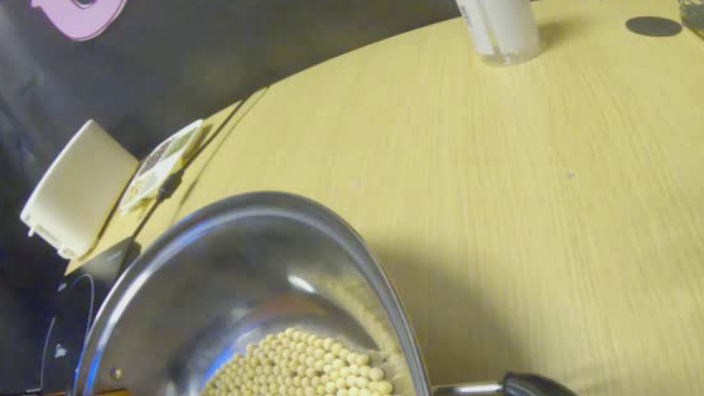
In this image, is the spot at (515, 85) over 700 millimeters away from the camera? No
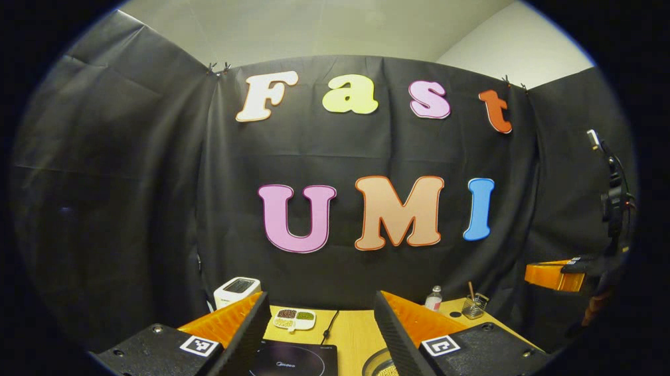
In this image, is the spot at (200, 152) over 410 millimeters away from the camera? Yes
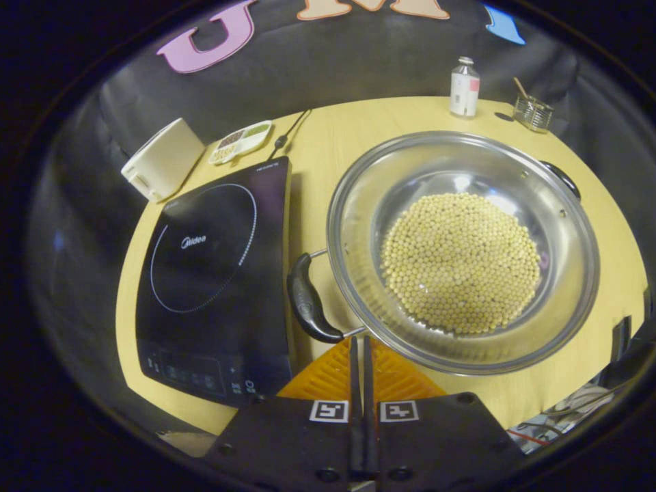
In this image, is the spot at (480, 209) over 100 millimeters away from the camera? Yes
